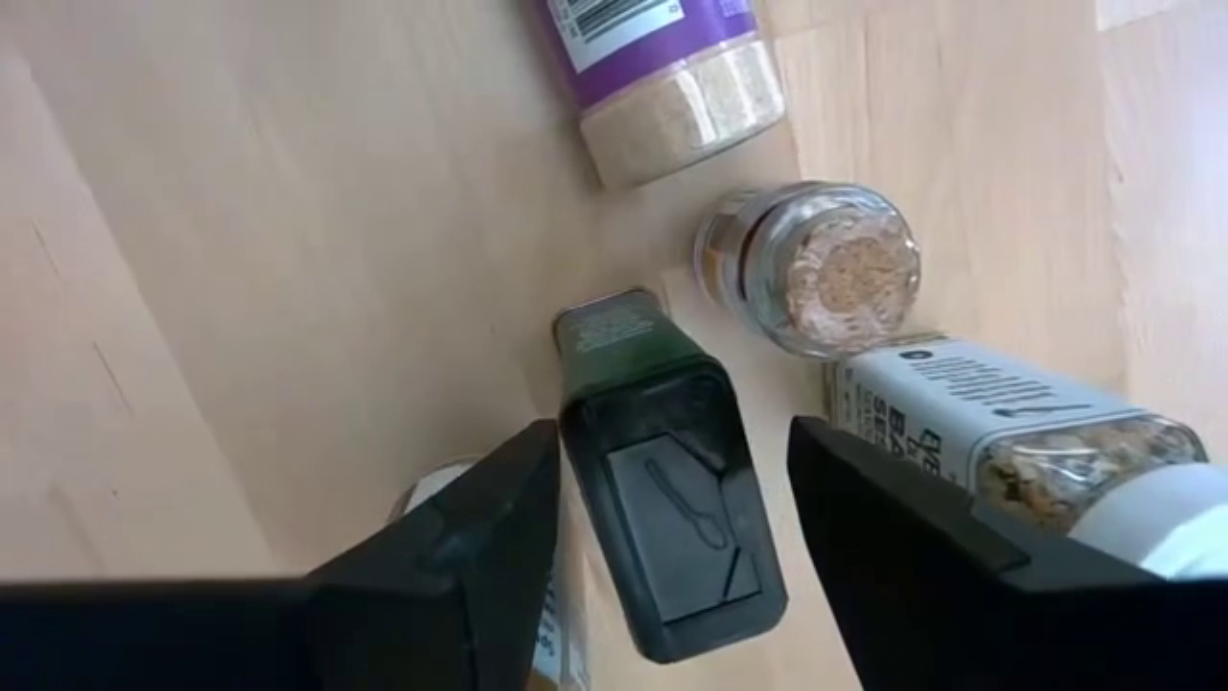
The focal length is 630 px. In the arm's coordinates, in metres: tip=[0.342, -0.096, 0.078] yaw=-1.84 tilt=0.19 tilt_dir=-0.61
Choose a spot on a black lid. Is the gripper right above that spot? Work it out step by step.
Black lid: at (670, 501)
Going straight down, the gripper lands at: (670, 450)
Offset right in the image ≈ 0.000 m
Offset up in the image ≈ -0.009 m
Image right, in the arm's axes = (cos(yaw), sin(yaw)) = (cos(-1.84), sin(-1.84)) = (-0.266, -0.964)
Image up, in the arm's axes = (-sin(yaw), cos(yaw)) = (0.964, -0.266)
Move = offset right × image right + offset up × image up = 0.000 × (-0.266, -0.964) + (-0.009) × (0.964, -0.266) = (-0.009, 0.002) m
New position = tip + move = (0.342, -0.096) + (-0.009, 0.002) = (0.333, -0.094) m
Distance to move = √((-0.009)² + 0.002²) = 0.009 m
Lined up (within 0.02 m)? 0.009 < 0.02, so yes
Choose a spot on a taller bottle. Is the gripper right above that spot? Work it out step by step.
Taller bottle: at (998, 432)
Going straight down, the gripper lands at: (670, 450)
Offset right in the image ≈ 0.069 m
Offset up in the image ≈ -0.002 m
Image right, in the arm's axes = (cos(yaw), sin(yaw)) = (cos(-1.84), sin(-1.84)) = (-0.266, -0.964)
Image up, in the arm's axes = (-sin(yaw), cos(yaw)) = (0.964, -0.266)
Move = offset right × image right + offset up × image up = 0.069 × (-0.266, -0.964) + (-0.002) × (0.964, -0.266) = (-0.020, -0.066) m
New position = tip + move = (0.342, -0.096) + (-0.020, -0.066) = (0.322, -0.162) m
Distance to move = √((-0.020)² + (-0.066)²) = 0.069 m
Lined up (within 0.02 m)? 0.069 ≥ 0.02, so no
